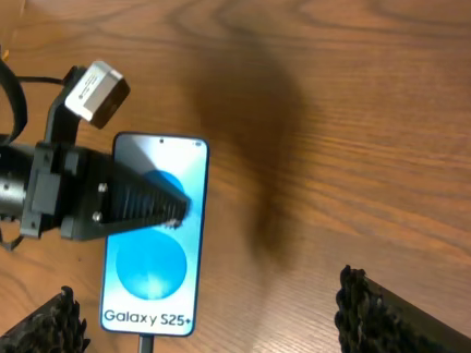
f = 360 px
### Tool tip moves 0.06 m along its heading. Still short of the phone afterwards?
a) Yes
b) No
a

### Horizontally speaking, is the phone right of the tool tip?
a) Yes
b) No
b

